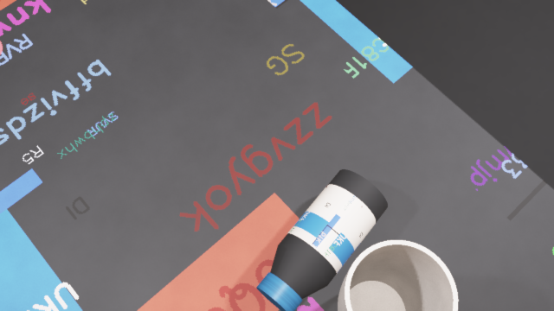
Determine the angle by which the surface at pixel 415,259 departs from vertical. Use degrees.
1

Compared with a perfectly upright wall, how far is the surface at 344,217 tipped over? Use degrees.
81

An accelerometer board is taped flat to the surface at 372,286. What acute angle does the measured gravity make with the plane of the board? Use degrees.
90

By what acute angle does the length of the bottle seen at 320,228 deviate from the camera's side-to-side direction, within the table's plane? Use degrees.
51

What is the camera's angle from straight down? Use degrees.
22

